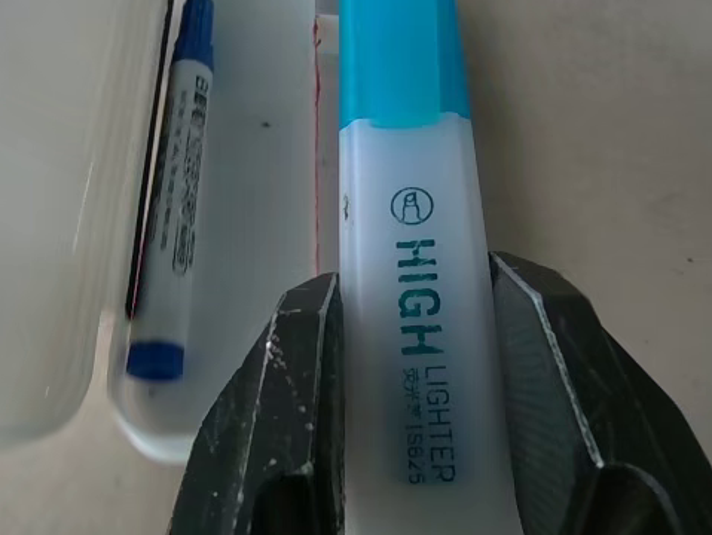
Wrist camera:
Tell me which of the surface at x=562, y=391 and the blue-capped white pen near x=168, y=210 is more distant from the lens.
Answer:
The blue-capped white pen near x=168, y=210
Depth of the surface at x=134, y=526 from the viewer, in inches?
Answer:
~5.4 inches
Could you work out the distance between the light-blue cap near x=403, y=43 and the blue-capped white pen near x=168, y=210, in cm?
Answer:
~7.8 centimeters
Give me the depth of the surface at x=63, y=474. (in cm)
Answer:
~13.8 centimeters
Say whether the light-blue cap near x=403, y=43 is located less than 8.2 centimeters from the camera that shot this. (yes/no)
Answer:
No
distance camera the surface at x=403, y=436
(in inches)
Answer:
~3.4 inches
